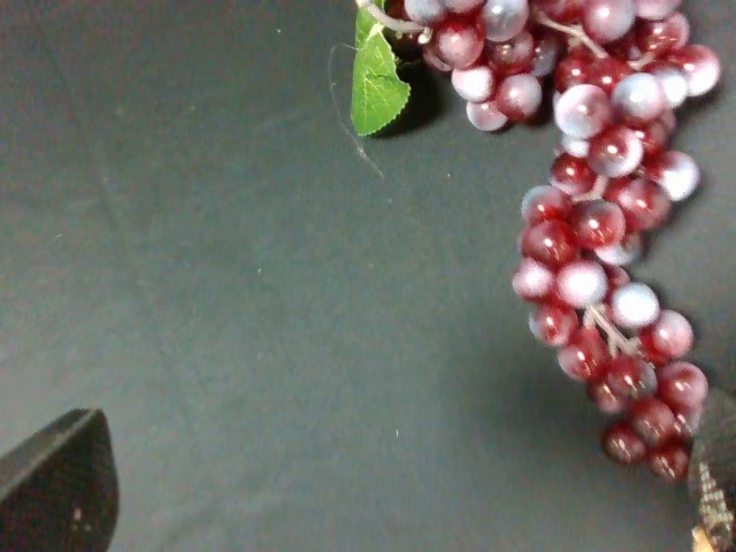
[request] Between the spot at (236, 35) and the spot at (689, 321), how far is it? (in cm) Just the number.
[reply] 23.6
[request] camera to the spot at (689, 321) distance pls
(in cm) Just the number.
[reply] 30.2
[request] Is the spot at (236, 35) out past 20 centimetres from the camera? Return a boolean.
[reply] true
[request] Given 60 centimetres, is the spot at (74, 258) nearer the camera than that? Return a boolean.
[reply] true
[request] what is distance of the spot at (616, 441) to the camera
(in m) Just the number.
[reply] 0.291
